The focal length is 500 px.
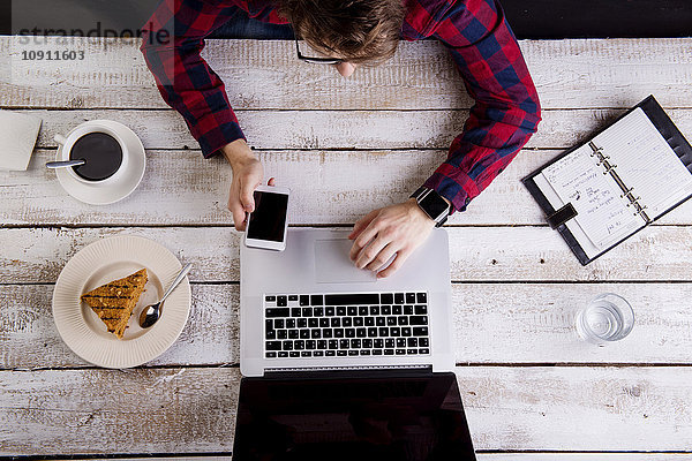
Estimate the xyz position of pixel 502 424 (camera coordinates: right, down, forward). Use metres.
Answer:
(0.30, 0.38, 0.97)

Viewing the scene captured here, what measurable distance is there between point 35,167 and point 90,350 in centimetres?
39

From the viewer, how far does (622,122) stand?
105cm

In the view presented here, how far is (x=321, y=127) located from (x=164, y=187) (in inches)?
13.5

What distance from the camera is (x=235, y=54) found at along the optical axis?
1.06 metres

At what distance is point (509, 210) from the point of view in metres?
1.03

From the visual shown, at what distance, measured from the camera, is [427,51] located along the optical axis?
3.54 feet

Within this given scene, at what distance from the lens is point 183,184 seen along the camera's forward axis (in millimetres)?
1017

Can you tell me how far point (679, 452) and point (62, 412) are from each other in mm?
1183

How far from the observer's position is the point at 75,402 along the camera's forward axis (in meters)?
0.94

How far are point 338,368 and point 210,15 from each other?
2.35ft

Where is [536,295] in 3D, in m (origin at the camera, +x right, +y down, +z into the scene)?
(0.39, 0.13, 1.01)

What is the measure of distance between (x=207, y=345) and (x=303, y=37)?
593 mm

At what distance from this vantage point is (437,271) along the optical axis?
98 cm

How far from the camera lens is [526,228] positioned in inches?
40.5

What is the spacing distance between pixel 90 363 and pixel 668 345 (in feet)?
3.71

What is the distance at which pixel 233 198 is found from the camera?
949mm

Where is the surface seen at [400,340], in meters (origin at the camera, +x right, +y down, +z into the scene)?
(0.10, 0.21, 0.94)
